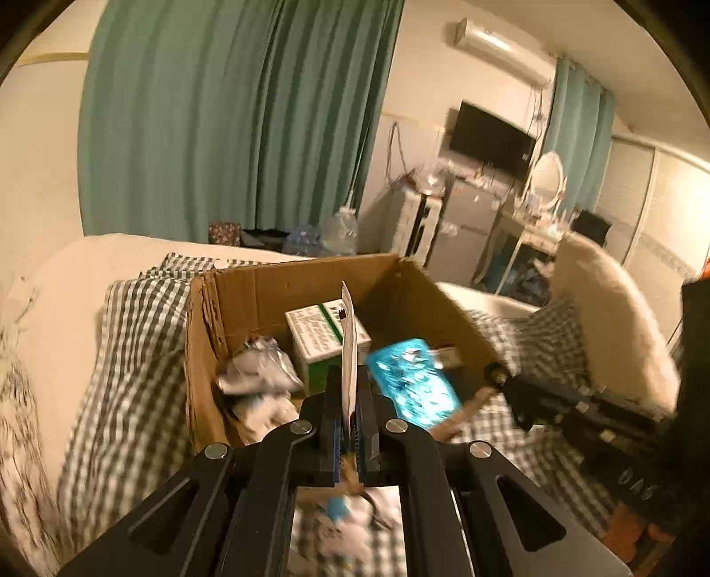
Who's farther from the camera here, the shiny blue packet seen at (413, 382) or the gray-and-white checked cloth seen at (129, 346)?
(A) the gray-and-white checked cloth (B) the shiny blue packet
A

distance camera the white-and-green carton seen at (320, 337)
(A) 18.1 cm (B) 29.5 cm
B

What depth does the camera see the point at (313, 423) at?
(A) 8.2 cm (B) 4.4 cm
A

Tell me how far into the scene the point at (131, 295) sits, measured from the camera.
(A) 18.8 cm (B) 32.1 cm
B

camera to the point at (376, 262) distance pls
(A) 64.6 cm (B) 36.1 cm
B

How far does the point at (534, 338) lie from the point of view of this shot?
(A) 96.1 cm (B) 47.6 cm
B

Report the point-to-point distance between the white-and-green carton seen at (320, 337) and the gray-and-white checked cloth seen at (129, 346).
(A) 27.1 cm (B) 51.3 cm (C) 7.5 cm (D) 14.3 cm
A

